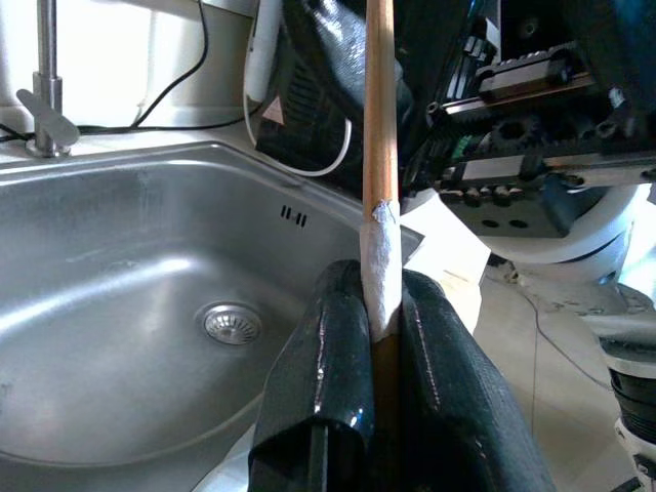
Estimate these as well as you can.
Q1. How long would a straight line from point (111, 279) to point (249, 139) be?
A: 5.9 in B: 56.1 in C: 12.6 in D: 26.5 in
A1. C

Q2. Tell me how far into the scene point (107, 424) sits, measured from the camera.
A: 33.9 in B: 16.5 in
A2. B

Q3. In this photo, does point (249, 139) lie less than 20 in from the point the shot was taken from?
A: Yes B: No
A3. B

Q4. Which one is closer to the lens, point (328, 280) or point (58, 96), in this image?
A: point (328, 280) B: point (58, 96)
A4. A

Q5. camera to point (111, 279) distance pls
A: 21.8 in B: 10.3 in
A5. A

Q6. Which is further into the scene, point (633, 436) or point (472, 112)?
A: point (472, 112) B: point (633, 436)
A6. B

